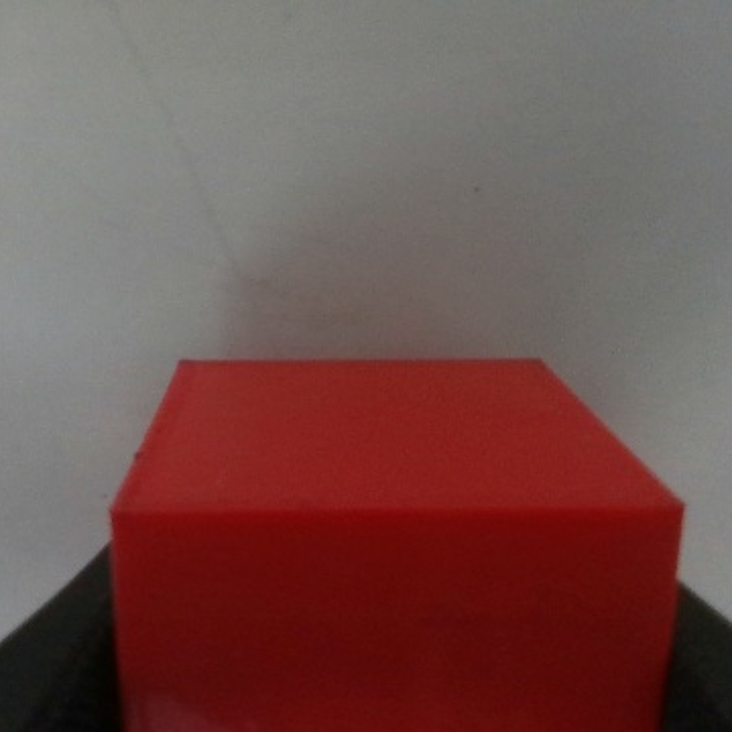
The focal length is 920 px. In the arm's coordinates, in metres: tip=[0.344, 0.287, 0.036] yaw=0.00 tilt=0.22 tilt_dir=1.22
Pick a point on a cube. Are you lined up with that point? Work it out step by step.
Cube: pixel (391, 539)
Where the gripper would land: (344, 570)
Gap right in the image ~ -0.002 m
Gap up in the image ~ 0.023 m
Image right, in the arm's axes = (cos(yaw), sin(yaw)) = (cos(0.00), sin(0.00)) = (1.000, 0.000)
Image up, in the arm's axes = (-sin(yaw), cos(yaw)) = (0.000, 1.000)
Move = gap right * image right + gap up * image up = -0.002 * (1.000, 0.000) + 0.023 * (0.000, 1.000) = (-0.002, 0.023) m
Target = tip + move = (0.344, 0.287) + (-0.002, 0.023) = (0.342, 0.310) m
Length of the move = sqrt((-0.002)**2 + 0.023**2) = 0.023 m
Lined up (within 0.02 m)? 0.023 >= 0.02, so no
